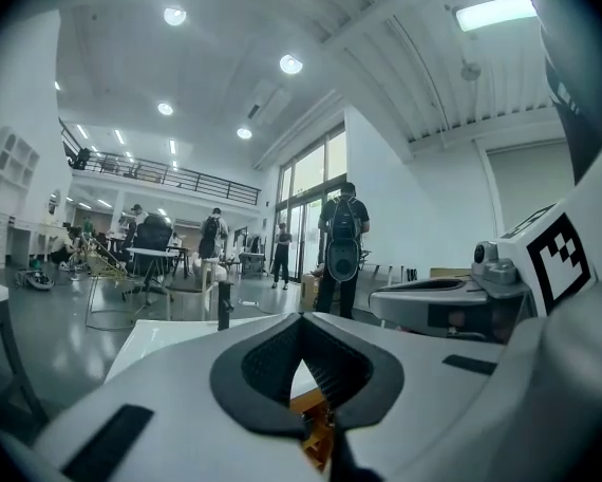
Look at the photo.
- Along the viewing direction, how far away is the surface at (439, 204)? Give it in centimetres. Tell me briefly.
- Measured from the camera, the surface at (439, 204) is 175.6 cm away.
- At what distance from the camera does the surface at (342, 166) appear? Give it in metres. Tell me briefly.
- From the viewpoint of this photo, the surface at (342, 166) is 3.693 m away.
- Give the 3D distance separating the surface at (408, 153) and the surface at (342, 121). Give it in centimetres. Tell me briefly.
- distance from the surface at (408, 153) to the surface at (342, 121) is roughly 275.8 cm
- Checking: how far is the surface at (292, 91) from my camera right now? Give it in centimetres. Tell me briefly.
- The distance between the lens and the surface at (292, 91) is 338.2 cm.
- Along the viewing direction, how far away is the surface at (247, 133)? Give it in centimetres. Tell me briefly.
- Relative to the camera, the surface at (247, 133) sits at a depth of 467.9 cm.
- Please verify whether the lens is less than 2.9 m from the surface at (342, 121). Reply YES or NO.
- NO.
